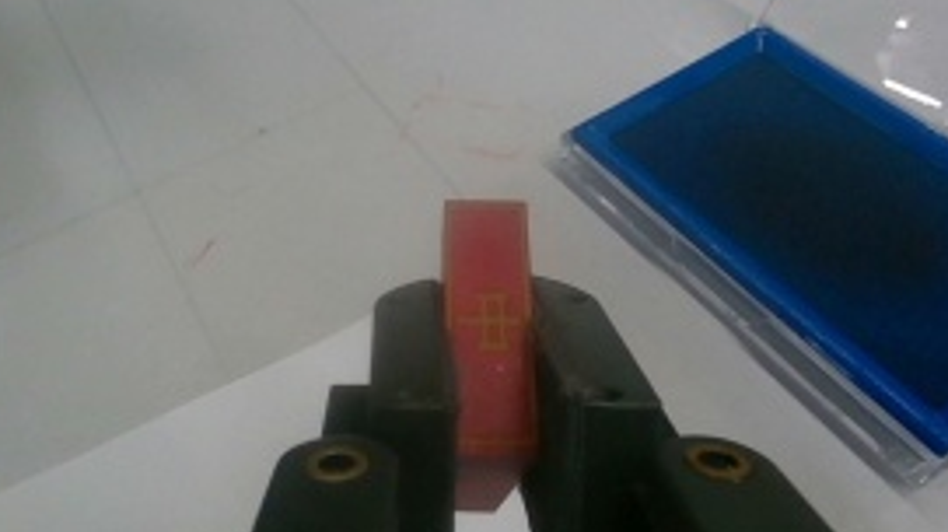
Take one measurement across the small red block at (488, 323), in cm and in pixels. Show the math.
Physical span ≈ 4.3 cm
Edge pixels: (485, 200), (494, 508)
Apparent span = √((494 - 485)² + (508 - 200)²) = 308 px
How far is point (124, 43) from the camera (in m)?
0.32
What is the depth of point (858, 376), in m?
0.18
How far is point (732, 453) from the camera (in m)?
0.07
